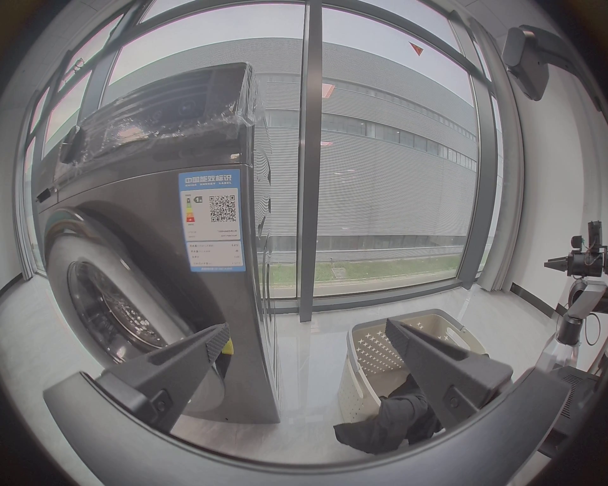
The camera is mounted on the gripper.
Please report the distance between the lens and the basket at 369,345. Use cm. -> 45 cm.
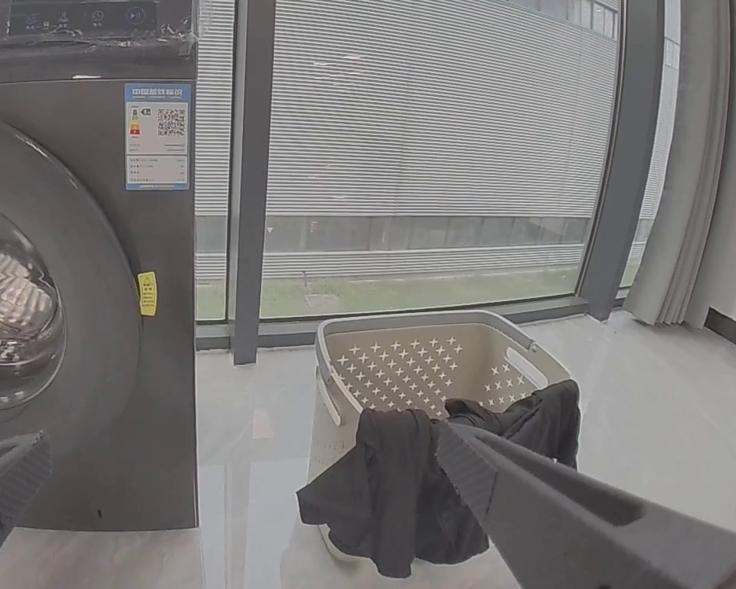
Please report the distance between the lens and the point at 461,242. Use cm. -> 142 cm.
